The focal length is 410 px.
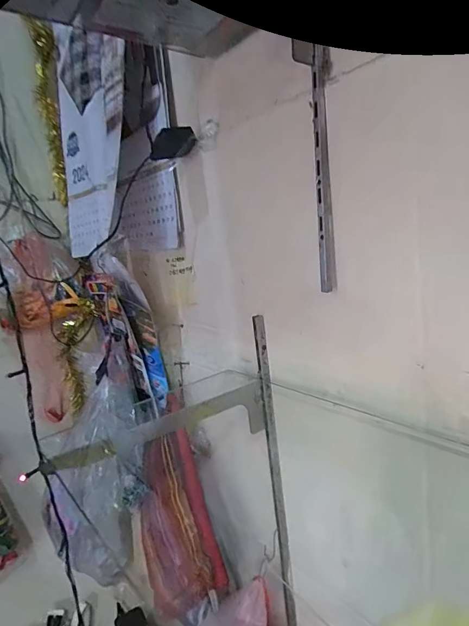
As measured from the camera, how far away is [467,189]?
0.988 feet

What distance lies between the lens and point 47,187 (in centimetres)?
89.3

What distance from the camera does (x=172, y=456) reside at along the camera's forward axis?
631 mm

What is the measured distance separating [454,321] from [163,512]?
0.52 meters

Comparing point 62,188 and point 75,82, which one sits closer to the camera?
point 75,82

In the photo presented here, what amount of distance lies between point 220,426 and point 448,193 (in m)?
0.46

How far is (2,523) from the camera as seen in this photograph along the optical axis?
80.8 centimetres

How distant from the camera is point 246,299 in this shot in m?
0.53

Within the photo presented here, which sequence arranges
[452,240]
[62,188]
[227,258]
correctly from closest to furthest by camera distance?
[452,240] < [227,258] < [62,188]

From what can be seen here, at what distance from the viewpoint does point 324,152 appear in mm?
371

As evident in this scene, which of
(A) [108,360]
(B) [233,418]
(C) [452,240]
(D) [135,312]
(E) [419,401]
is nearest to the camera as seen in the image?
(C) [452,240]

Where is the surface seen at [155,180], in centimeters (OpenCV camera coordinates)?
(-11.8, -19.8, 61.1)

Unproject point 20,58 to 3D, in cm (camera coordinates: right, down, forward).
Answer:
(-45.5, -54.0, 87.0)

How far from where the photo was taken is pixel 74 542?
28.77 inches

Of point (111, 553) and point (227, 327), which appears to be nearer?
point (227, 327)

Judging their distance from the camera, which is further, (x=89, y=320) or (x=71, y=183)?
(x=89, y=320)

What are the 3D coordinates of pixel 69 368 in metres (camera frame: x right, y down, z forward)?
(-0.359, 0.120, 0.890)

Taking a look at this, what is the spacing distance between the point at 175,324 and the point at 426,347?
42.6 cm

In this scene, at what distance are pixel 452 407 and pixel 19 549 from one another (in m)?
0.93

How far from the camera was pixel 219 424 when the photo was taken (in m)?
0.63

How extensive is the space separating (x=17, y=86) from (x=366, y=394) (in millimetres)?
925

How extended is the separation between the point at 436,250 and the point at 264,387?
26.6cm

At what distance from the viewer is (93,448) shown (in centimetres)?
71.7
